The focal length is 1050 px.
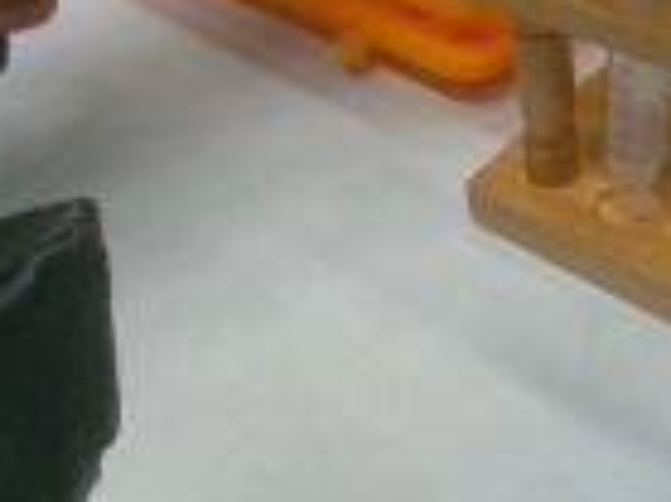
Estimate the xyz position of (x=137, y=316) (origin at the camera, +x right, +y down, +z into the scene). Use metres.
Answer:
(-0.051, 0.017, 0.297)

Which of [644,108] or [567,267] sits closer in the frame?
[644,108]

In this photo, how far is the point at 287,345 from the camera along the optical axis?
277 mm

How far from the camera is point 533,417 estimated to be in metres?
0.24

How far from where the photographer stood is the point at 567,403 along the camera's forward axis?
0.797 feet

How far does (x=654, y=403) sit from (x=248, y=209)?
136 millimetres

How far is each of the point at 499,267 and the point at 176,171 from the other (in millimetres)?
114

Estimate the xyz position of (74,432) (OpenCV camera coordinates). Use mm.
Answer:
(-19, 14, 86)

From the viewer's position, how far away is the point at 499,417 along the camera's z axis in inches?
9.63

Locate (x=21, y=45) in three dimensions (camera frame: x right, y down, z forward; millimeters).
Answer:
(-115, -78, 416)

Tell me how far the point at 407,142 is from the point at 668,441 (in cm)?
13.2

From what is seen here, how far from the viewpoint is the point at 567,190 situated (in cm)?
27.2

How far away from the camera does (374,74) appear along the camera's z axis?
35.4 centimetres

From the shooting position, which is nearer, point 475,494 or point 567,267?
point 475,494

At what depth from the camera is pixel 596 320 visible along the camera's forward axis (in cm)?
25.8

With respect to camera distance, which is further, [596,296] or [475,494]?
[596,296]

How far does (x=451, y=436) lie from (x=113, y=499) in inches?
3.09

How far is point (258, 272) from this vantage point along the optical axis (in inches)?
11.74

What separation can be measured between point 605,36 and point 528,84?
0.05m

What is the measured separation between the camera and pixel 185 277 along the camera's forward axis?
0.30 meters
